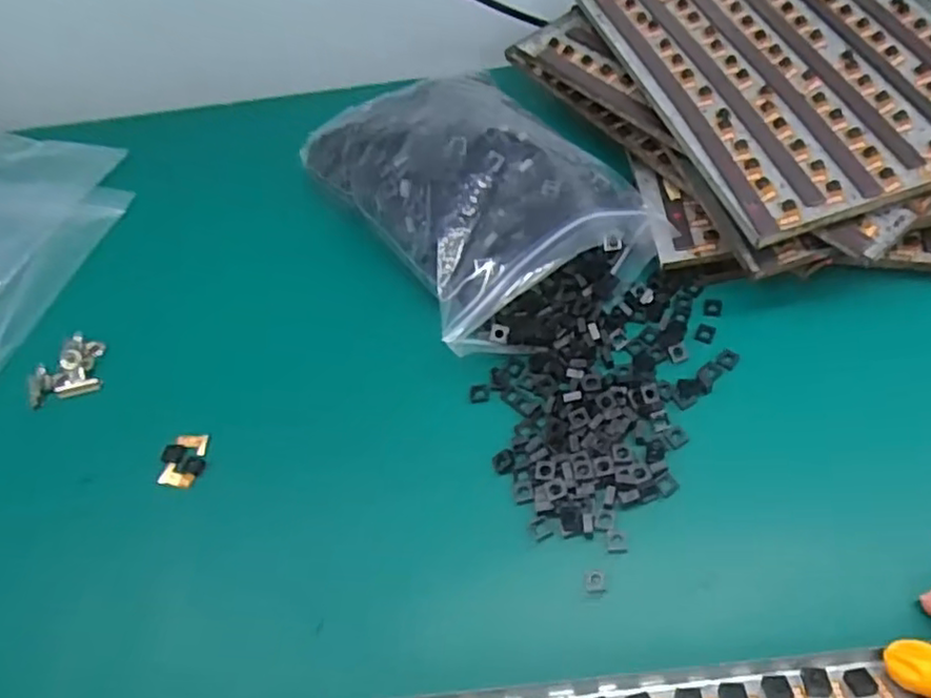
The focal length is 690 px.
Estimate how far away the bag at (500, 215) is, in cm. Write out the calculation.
Opposite edges: (339, 114), (530, 351)
True size: about 16.5 cm
Size in the image = sqrt((530 - 339)^2 + (351 - 114)^2) = 304 px
Depth = focal length * true size / size in the image = 690 * 16.5 / 304 = 37.5 cm
